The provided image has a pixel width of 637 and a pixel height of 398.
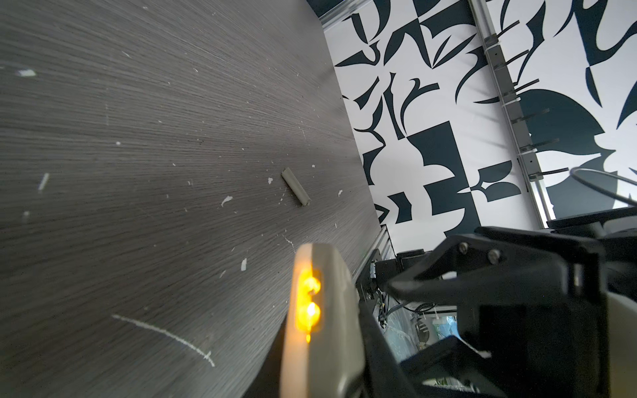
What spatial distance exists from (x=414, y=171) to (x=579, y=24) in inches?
20.95

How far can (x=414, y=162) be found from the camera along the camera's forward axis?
0.750 m

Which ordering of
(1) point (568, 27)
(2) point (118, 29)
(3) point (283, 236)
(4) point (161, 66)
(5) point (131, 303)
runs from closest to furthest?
(5) point (131, 303), (2) point (118, 29), (4) point (161, 66), (3) point (283, 236), (1) point (568, 27)

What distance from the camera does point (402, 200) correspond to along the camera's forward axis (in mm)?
774

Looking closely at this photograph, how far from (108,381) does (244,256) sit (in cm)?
11.1

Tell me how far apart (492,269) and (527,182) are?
2.342 ft

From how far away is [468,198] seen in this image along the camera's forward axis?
2.298 ft

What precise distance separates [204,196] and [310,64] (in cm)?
47.0

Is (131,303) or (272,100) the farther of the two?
(272,100)

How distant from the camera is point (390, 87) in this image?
2.499 ft

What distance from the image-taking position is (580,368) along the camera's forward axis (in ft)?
0.330

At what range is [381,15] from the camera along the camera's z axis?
755mm

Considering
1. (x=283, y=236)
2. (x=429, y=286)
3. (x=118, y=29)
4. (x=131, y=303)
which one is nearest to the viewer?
(x=429, y=286)

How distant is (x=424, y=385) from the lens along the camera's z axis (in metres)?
0.114

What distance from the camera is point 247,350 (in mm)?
193

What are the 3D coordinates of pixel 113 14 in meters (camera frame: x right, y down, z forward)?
(-0.160, -0.124, 0.167)

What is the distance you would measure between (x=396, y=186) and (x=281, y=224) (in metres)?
0.585

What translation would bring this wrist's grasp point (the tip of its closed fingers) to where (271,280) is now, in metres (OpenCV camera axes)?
(-0.058, 0.040, 0.146)

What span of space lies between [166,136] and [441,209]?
75.6 centimetres

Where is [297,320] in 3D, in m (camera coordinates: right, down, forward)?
(-0.008, 0.034, 0.062)

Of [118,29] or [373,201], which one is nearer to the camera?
[118,29]

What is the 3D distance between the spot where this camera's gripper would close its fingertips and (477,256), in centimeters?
10.5

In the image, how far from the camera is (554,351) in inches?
4.31

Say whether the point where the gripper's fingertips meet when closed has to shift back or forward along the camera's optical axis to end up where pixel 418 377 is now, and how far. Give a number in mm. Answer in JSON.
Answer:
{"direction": "forward", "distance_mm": 28}

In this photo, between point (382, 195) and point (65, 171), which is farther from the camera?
point (382, 195)

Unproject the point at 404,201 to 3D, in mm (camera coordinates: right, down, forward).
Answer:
(273, 36, 772)

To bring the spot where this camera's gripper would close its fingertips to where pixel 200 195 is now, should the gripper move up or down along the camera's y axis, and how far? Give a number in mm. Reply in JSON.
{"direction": "up", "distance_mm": 47}
